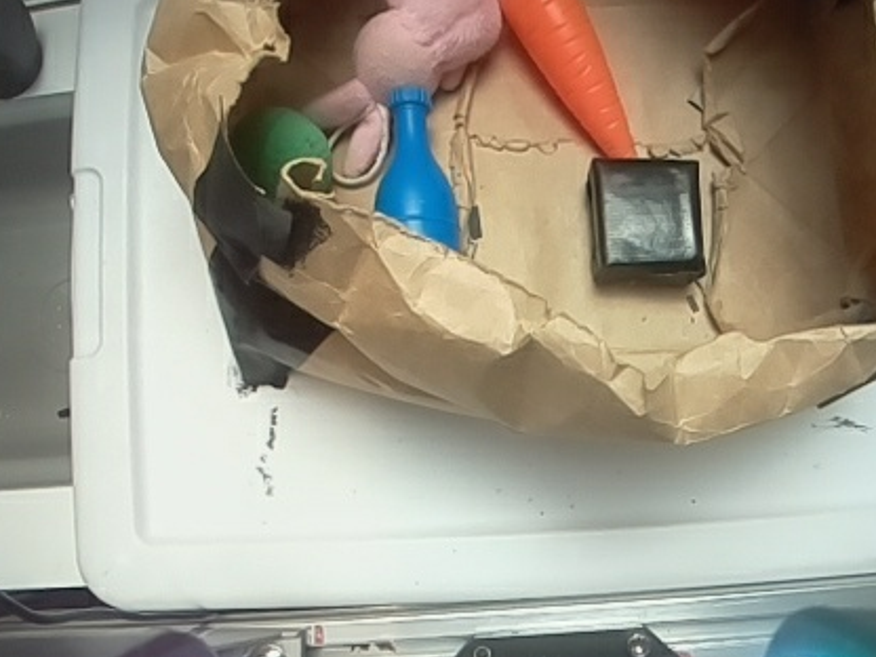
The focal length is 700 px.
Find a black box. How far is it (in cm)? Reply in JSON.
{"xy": [643, 198], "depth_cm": 26.7}
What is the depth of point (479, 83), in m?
0.294
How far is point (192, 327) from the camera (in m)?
0.291
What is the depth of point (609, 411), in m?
0.171
